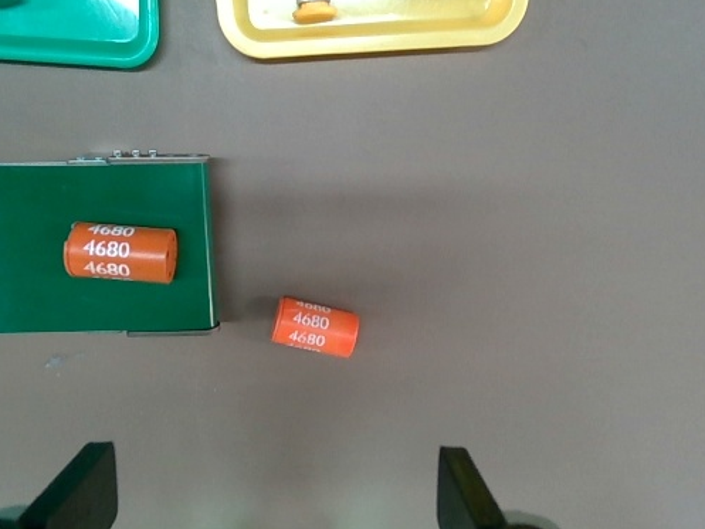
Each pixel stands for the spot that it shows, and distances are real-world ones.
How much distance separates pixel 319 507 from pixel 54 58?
0.551 m

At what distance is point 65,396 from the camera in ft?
1.877

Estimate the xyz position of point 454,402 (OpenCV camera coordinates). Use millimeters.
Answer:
(113, 154, 625)

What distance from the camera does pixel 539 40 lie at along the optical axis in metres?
0.512

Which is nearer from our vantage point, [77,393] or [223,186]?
[223,186]

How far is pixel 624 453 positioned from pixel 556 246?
0.284 meters

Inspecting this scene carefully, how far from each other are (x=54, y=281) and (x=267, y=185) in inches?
8.25

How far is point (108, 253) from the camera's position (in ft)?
1.438

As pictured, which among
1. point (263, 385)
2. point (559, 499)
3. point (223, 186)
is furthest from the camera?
point (559, 499)

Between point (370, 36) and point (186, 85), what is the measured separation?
0.562 feet

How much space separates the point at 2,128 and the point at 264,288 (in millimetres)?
287

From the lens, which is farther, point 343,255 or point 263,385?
point 263,385

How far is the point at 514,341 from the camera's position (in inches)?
23.91

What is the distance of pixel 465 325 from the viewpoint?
59.6 cm

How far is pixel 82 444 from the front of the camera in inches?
23.34

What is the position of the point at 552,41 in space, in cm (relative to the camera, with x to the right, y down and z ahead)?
(18.4, -20.6, 51.4)

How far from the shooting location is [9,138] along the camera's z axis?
48.6cm

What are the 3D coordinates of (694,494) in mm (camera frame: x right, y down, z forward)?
(421, 284, 702)

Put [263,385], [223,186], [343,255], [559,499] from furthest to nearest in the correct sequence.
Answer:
[559,499] > [263,385] > [343,255] > [223,186]

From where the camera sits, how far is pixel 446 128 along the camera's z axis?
528mm

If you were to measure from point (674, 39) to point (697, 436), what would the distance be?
0.453 metres

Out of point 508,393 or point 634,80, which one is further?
point 508,393

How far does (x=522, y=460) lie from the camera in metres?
0.659
